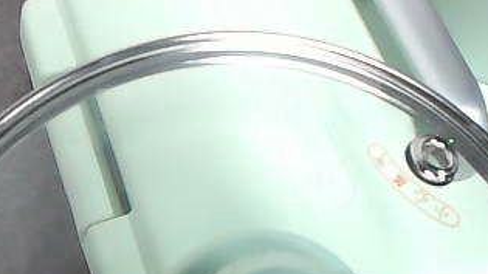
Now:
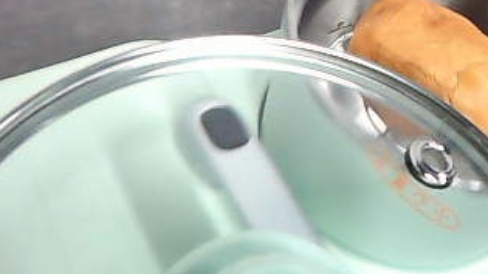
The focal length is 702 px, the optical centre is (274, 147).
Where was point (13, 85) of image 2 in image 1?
out of view
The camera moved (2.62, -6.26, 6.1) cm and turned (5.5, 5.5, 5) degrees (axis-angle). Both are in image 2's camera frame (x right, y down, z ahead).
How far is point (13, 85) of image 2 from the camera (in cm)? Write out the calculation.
Same point in image 1: out of view, so can't triangulate
Depth ≈ 32.7 cm
